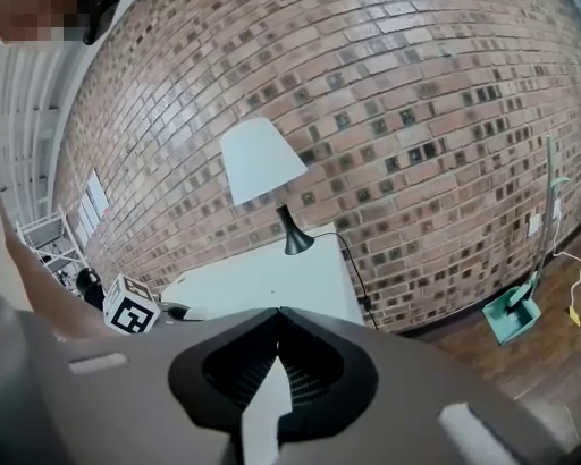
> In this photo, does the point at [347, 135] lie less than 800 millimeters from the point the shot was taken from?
Yes.
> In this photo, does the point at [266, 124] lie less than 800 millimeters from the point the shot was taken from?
Yes.
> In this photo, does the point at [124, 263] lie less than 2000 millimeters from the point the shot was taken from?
Yes.
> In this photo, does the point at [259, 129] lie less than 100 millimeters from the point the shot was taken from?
No.
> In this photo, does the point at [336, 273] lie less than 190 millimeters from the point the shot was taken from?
No.
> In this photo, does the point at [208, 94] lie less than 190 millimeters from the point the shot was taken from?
No.
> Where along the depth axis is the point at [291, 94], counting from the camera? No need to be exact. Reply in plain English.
Maybe 432 millimeters.
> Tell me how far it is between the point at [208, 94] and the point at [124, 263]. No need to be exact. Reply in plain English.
It's about 1350 millimeters.
